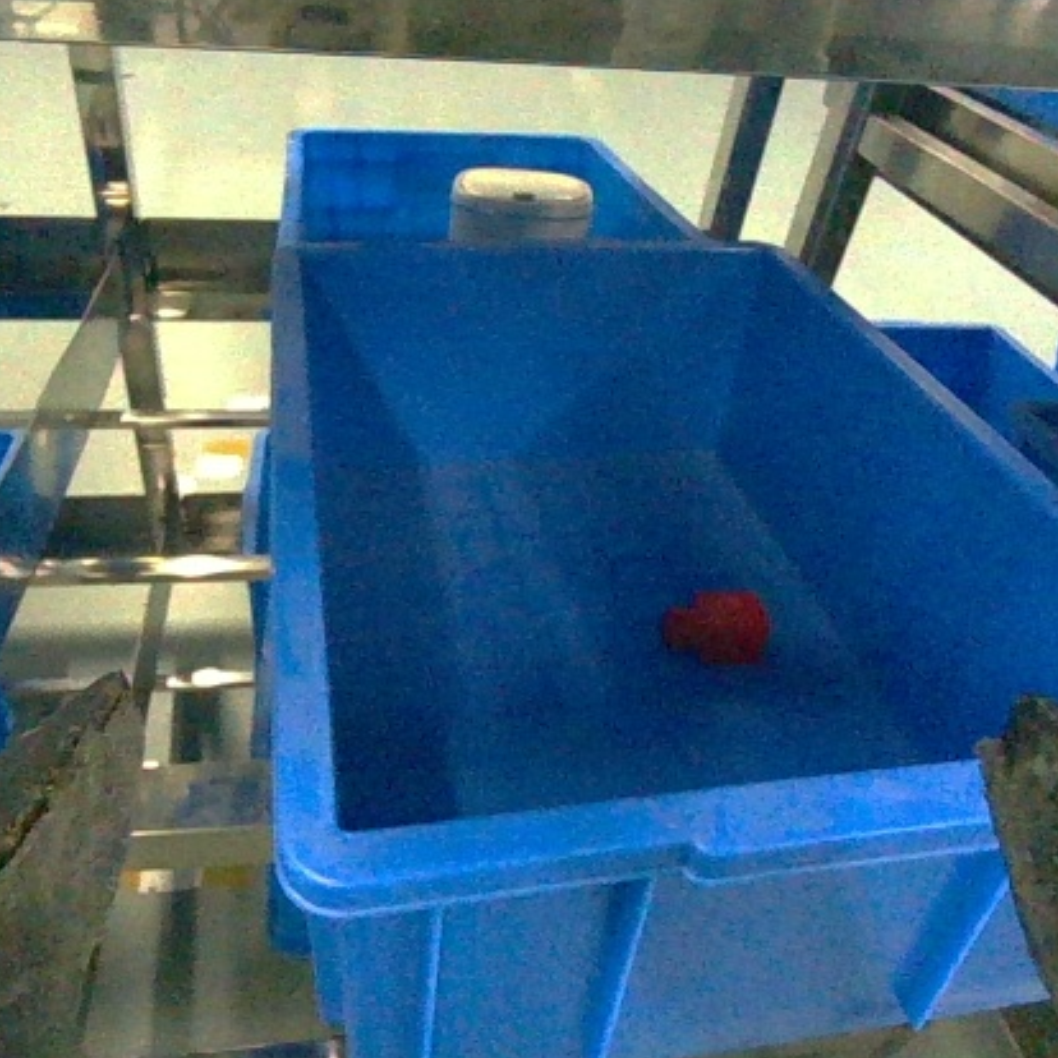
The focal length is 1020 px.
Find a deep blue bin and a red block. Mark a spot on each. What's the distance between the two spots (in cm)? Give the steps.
Deep blue bin: at (509, 857), depth ≈ 28.1 cm
Red block: at (716, 627), depth ≈ 59.2 cm
Gap across the image ≈ 13.3 cm
Depth gap = 59.2 - 28.1 = 31.1 cm
Distance = sqrt(gap across the image^2 + depth gap^2) = sqrt(13.3^2 + 31.1^2) = 33.8 cm
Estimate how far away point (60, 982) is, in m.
0.08
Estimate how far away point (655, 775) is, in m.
0.54
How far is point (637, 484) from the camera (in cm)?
76.5
